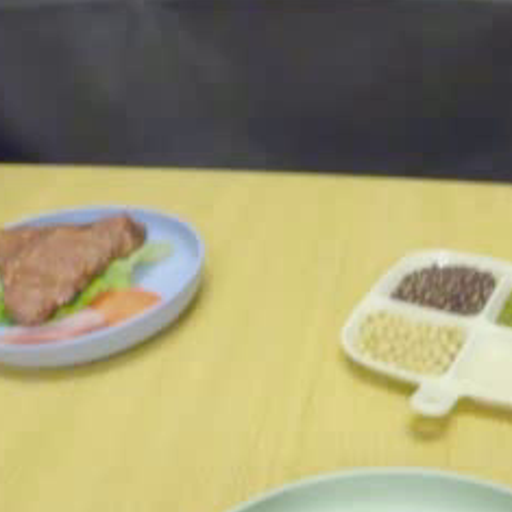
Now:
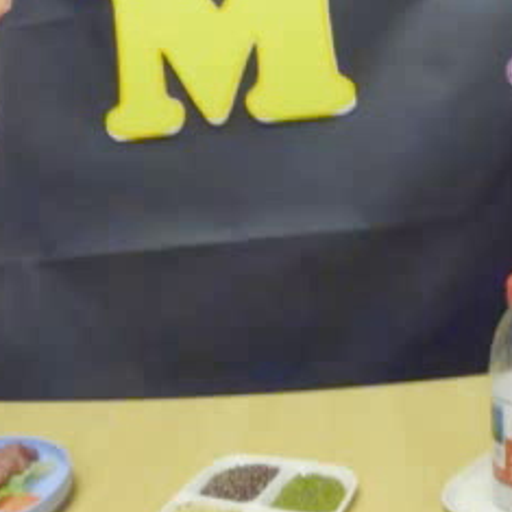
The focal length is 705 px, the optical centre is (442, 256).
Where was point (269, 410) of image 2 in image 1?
[448, 204]
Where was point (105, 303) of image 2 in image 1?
[234, 64]
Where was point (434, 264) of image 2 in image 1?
out of view
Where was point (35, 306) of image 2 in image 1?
[142, 61]
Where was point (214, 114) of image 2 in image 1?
out of view
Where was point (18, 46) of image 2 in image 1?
out of view
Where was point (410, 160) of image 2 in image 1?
out of view
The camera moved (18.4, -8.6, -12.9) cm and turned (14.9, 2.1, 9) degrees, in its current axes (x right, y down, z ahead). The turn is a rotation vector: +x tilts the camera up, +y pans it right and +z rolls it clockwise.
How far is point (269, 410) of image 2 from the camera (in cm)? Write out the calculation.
Match in image 1: (448, 204)
Lens distortion: too large to triangulate
Estimated depth ≈ 78.8 cm
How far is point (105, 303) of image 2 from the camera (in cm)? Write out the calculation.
Match in image 1: (234, 64)
Lens distortion: too large to triangulate
Estimated depth ≈ 89.9 cm
